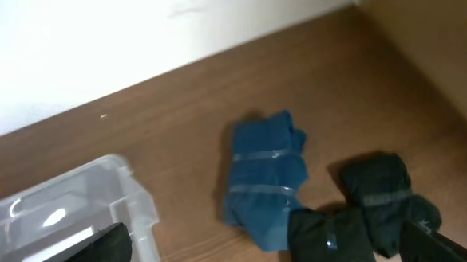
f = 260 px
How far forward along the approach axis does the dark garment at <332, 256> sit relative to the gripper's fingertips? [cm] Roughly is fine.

22 cm.

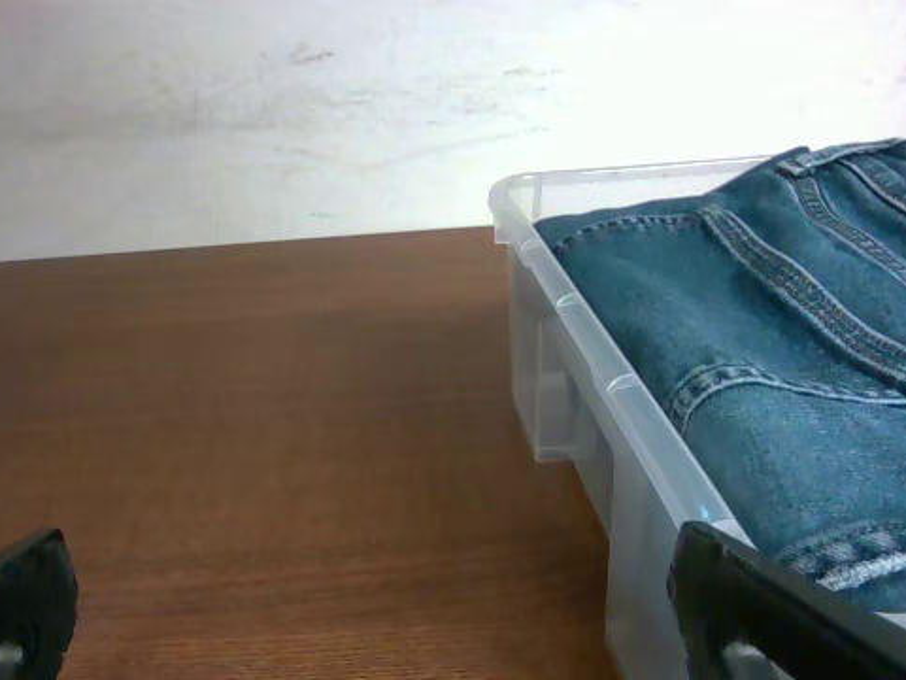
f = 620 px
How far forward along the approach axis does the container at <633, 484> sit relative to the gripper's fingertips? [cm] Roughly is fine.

7 cm.

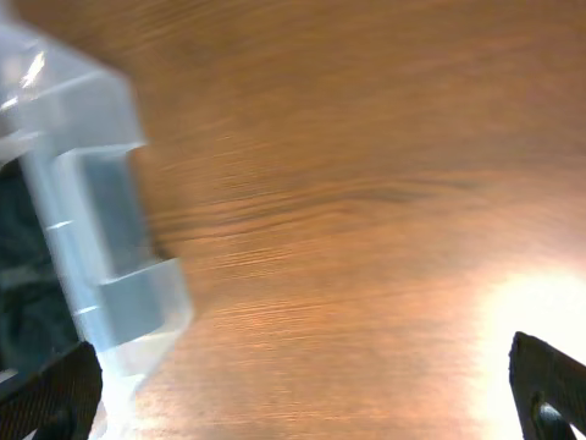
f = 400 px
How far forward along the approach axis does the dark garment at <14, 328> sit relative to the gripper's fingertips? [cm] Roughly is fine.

19 cm.

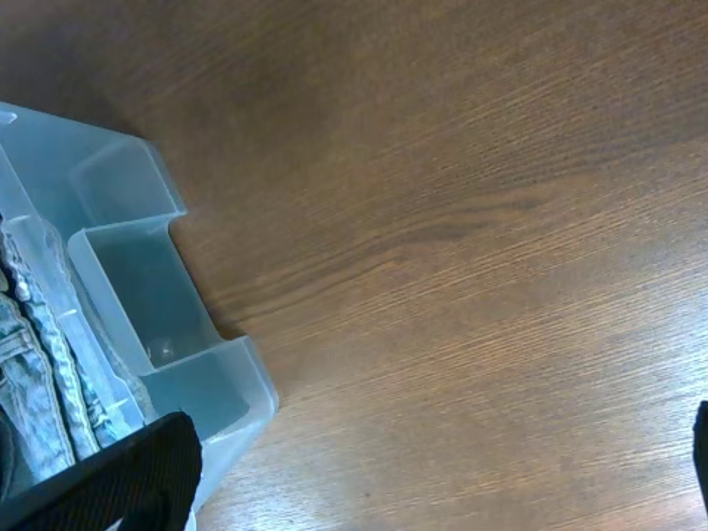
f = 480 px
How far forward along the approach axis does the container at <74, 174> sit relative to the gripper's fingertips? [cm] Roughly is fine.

28 cm.

